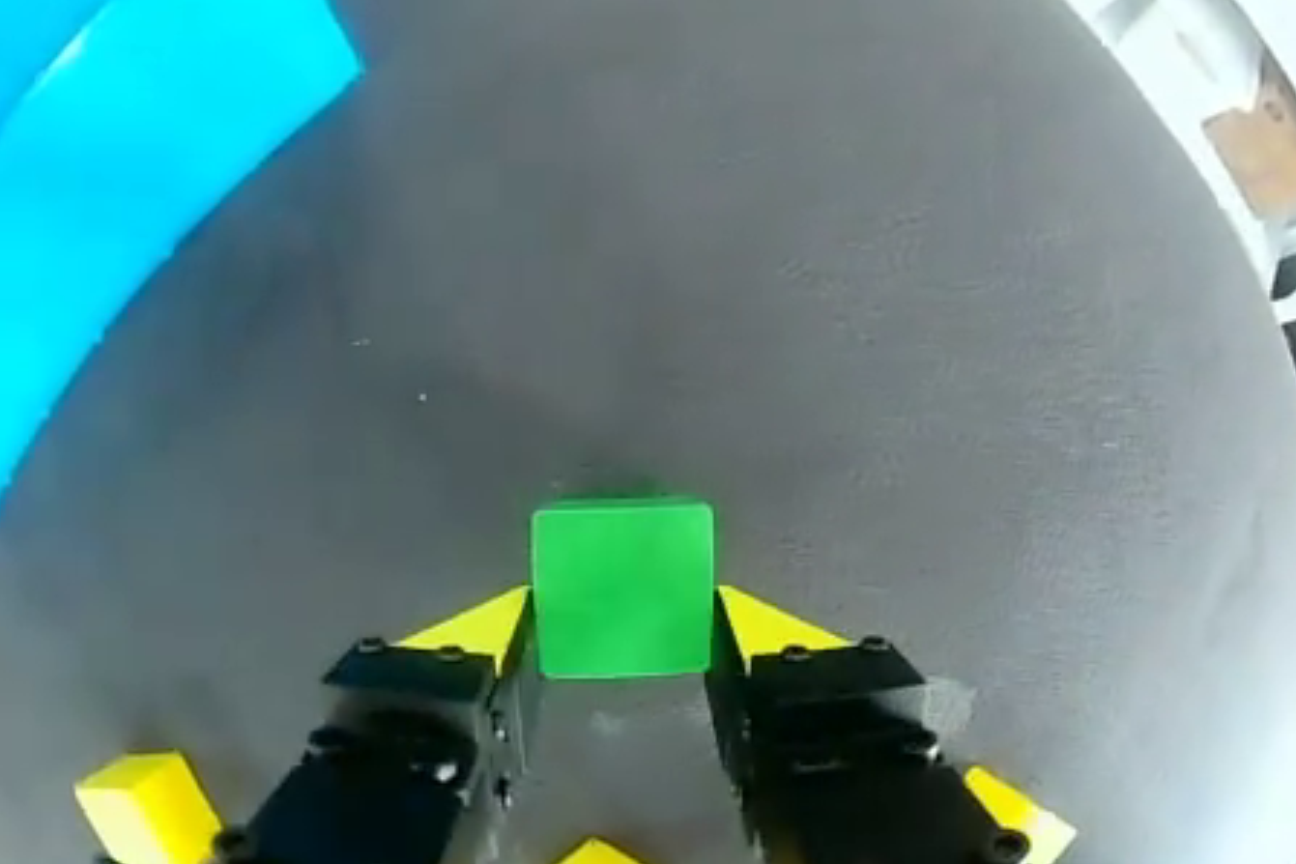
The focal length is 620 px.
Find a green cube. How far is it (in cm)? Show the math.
Pixel: (621, 587)
Endpoints: (529, 590), (714, 590)
Apparent span = 714 - 529 = 185 px
Real span ≈ 3.0 cm
Depth = focal length · real span / apparent span = 620 · 3.0 / 185 = 10.1 cm
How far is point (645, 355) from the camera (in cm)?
13.2
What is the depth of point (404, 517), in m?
0.124
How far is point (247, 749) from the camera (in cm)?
11.2
